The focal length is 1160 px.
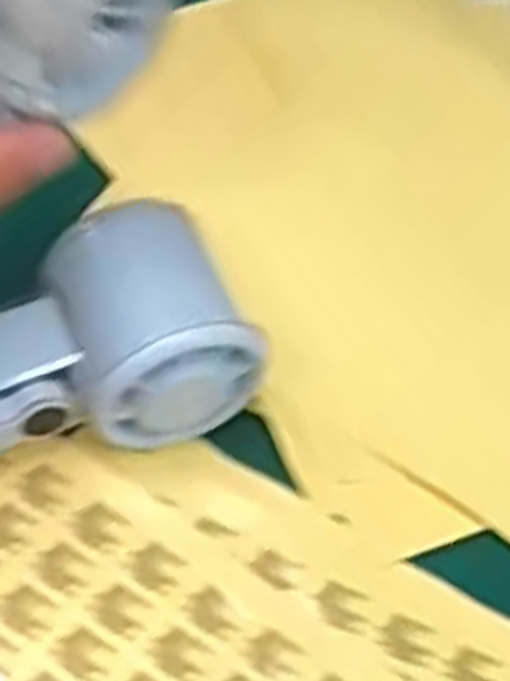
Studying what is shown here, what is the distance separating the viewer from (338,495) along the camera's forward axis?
368 millimetres

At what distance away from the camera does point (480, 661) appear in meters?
0.343

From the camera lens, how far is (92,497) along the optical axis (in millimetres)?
353

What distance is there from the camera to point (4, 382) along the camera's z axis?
1.111 ft

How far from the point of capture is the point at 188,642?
0.331 m

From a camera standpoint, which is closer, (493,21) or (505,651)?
(505,651)

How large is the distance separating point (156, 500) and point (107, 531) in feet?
0.060

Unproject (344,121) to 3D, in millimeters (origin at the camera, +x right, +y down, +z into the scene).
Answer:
(33, -82, 445)

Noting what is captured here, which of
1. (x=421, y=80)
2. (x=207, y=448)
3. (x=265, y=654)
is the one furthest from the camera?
(x=421, y=80)

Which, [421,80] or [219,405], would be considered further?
[421,80]

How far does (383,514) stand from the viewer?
0.368 metres

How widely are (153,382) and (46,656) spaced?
0.085 meters

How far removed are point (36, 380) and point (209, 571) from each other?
0.253ft

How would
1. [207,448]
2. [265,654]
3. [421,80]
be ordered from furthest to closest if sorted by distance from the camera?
1. [421,80]
2. [207,448]
3. [265,654]

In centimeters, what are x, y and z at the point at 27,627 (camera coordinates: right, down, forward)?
(-6.6, 8.3, 32.8)

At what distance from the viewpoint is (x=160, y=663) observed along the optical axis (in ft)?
1.070

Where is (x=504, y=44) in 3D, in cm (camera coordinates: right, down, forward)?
(9.9, -11.8, 48.0)

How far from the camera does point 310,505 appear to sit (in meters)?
0.366

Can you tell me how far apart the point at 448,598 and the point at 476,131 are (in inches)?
7.48

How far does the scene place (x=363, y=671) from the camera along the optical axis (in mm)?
335

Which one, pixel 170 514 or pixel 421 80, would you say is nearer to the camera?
pixel 170 514

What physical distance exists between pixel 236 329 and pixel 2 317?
0.238 ft

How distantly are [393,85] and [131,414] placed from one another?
18.7 centimetres
